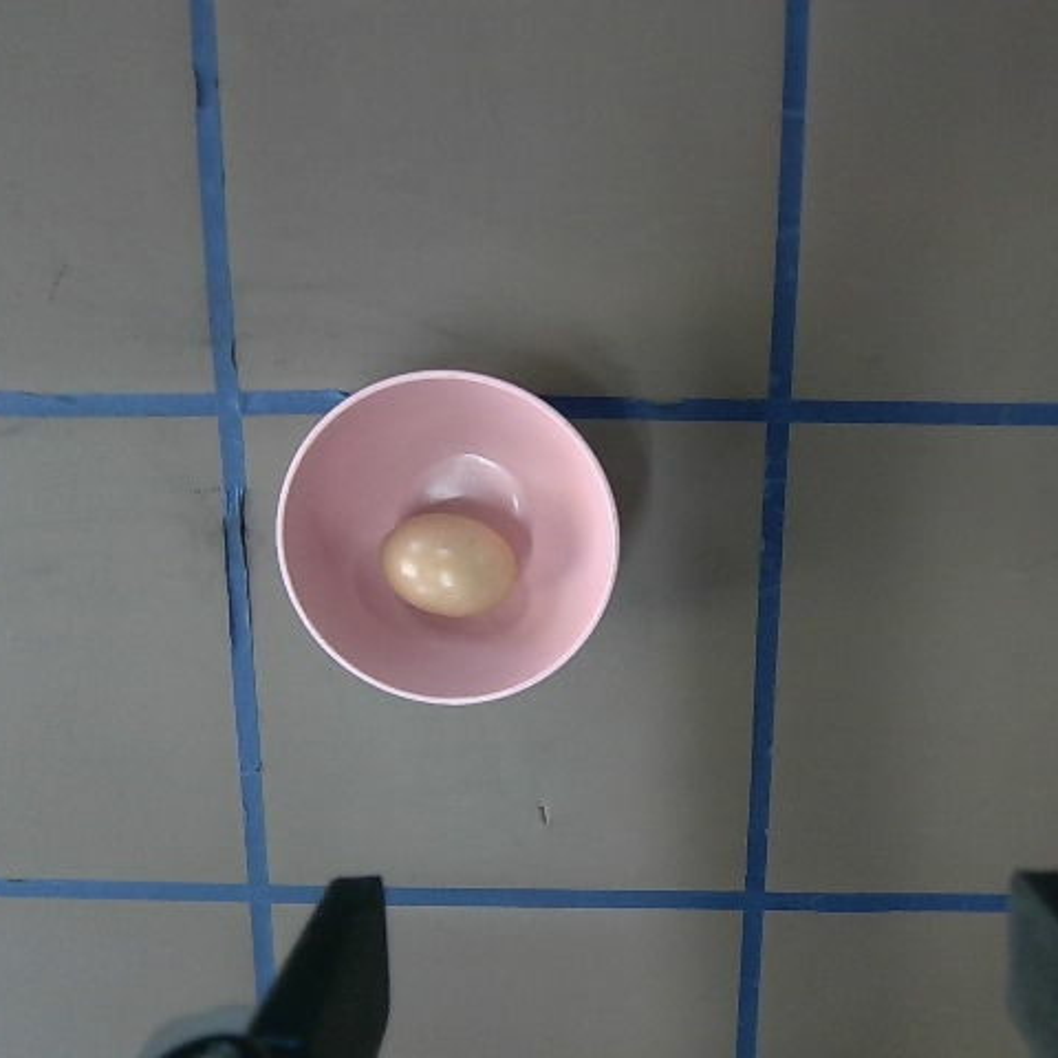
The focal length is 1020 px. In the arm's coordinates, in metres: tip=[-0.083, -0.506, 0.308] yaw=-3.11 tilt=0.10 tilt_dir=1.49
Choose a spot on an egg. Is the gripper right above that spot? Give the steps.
Egg: pixel (446, 563)
Spot straight below the gripper: (647, 527)
Gap right in the picture ≈ -0.084 m
Gap up in the picture ≈ -0.007 m
Picture right, in the arm's axes = (cos(yaw), sin(yaw)) = (cos(-3.11), sin(-3.11)) = (-1.000, -0.032)
Picture up, in the arm's axes = (-sin(yaw), cos(yaw)) = (0.032, -1.000)
Move = gap right · picture right + gap up · picture up = -0.084 · (-1.000, -0.032) + (-0.007) · (0.032, -1.000) = (0.084, 0.010) m
Target = tip + move = (-0.083, -0.506) + (0.084, 0.010) = (0.001, -0.496) m
Distance to move = √(0.084² + 0.010²) = 0.085 m
Lined up (within 0.02 m)? 0.085 ≥ 0.02, so no
